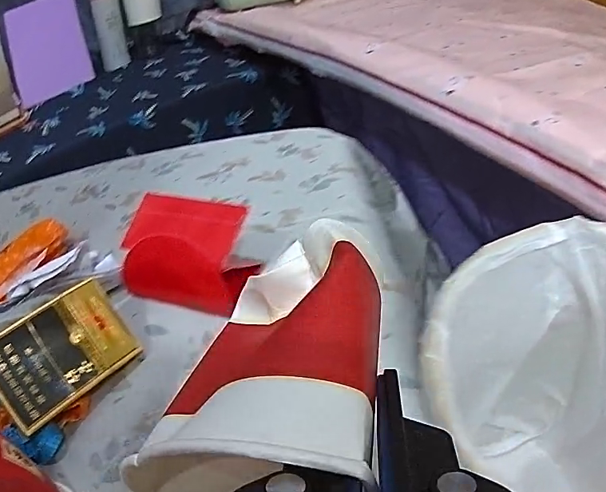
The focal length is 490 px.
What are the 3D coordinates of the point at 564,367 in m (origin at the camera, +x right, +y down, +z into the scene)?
(0.228, 0.106, 0.381)

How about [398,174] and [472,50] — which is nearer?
[472,50]

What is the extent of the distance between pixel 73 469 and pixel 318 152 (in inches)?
13.73

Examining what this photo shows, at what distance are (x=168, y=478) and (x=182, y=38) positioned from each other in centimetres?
108.4

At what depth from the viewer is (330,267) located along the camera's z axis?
0.147 metres

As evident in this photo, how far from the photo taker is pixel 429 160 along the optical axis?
72.9 cm

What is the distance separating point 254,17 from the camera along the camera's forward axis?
82.5 centimetres

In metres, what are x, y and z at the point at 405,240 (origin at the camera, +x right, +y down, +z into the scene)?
(0.119, -0.007, 0.566)

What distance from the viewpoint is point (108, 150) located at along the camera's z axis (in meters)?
0.705

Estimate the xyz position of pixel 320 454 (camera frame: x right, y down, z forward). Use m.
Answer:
(0.002, 0.038, 0.086)

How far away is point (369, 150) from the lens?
2.789ft

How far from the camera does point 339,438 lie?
0.090 metres

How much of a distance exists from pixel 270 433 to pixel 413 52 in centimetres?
54.3

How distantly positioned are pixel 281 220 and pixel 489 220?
397 millimetres

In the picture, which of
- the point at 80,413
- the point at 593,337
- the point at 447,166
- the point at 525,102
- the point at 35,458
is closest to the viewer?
the point at 35,458

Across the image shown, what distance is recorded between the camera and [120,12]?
921 millimetres

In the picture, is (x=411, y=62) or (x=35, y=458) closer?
(x=35, y=458)

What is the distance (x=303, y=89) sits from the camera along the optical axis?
85.4 centimetres

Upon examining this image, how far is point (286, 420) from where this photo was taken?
94 mm

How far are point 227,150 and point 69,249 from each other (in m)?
0.191

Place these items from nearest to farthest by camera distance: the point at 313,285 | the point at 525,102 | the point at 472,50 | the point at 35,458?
1. the point at 313,285
2. the point at 35,458
3. the point at 525,102
4. the point at 472,50

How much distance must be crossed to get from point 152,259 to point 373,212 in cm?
17.6

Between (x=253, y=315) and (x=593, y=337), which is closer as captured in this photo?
(x=253, y=315)
